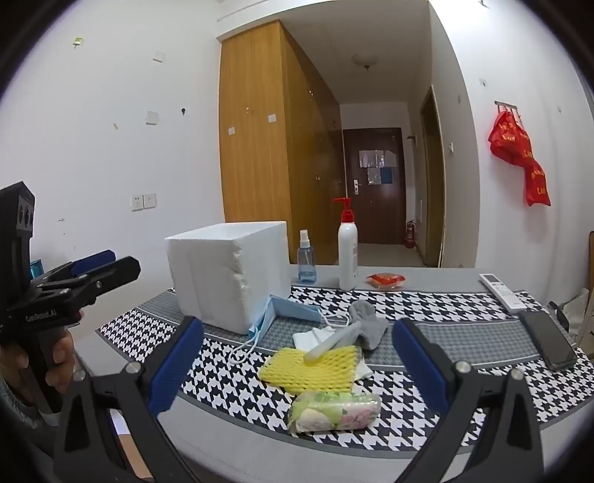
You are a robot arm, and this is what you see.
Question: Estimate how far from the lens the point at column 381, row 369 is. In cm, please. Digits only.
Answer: 24.8

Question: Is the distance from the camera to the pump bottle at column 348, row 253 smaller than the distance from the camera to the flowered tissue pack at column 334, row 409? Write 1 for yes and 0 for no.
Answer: 0

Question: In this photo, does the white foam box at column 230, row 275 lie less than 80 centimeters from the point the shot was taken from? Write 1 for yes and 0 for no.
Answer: 1

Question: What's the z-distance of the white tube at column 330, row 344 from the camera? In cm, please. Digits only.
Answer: 27.0

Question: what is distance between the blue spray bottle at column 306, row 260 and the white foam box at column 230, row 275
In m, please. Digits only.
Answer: 0.245

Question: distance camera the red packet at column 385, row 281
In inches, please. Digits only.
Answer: 18.5

